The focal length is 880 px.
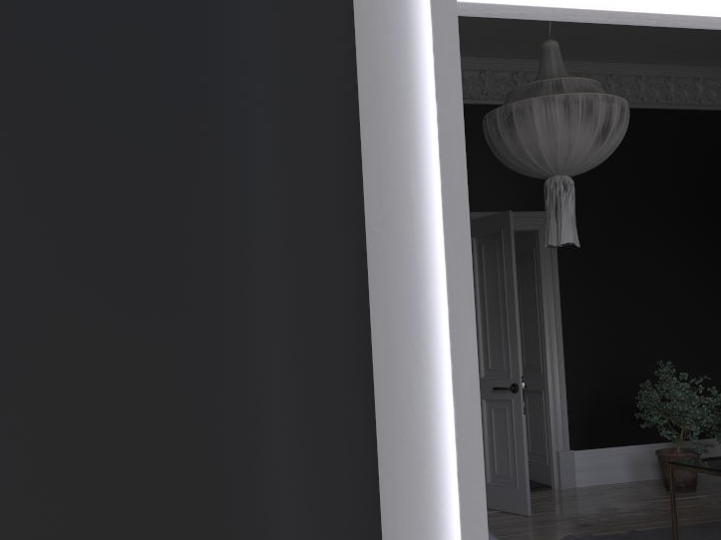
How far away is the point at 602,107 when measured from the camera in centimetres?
458

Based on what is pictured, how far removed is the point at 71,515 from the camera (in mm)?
1042

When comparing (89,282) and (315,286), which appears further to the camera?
(315,286)

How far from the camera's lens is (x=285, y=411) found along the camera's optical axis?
44.4 inches

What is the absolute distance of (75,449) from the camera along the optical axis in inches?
41.4

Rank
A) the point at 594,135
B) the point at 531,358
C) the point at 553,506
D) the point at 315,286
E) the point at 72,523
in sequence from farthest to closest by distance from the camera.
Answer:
the point at 531,358 → the point at 553,506 → the point at 594,135 → the point at 315,286 → the point at 72,523

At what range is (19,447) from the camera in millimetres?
1034

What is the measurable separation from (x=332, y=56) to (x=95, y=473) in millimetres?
619

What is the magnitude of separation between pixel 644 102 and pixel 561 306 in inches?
85.4

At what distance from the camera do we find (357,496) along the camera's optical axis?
45.0 inches

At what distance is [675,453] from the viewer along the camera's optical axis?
7.44 m

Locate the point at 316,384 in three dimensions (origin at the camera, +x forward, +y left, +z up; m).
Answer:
(1.14, 0.06, -0.15)

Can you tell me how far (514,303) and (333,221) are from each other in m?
5.87

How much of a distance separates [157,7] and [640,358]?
25.7ft

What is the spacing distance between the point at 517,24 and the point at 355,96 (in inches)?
253

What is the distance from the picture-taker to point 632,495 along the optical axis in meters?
7.44

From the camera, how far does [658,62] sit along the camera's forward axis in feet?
27.8

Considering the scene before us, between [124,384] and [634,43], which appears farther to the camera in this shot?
[634,43]

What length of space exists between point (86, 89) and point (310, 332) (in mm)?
413

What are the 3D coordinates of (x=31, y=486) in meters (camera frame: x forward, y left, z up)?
(1.03, 0.39, -0.26)

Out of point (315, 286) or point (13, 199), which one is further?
point (315, 286)

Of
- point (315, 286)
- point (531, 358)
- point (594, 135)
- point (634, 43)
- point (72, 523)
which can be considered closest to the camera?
point (72, 523)

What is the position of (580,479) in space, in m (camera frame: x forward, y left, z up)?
(8.00, -2.00, -1.91)
